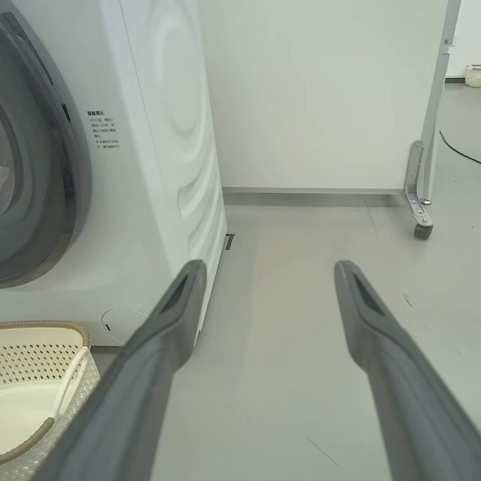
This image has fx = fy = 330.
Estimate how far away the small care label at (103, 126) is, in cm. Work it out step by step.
Real size ~ 4.4 cm
Opposite edges: (99, 110), (109, 148)
Apparent size = sqrt((109 - 99)**2 + (148 - 110)**2) = 39 px
Distance from the camera = focal length * real size / apparent size = 330 * 4.4 / 39 = 37.2 cm
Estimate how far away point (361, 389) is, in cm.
56.6
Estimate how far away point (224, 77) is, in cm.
88.3
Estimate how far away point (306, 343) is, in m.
0.654
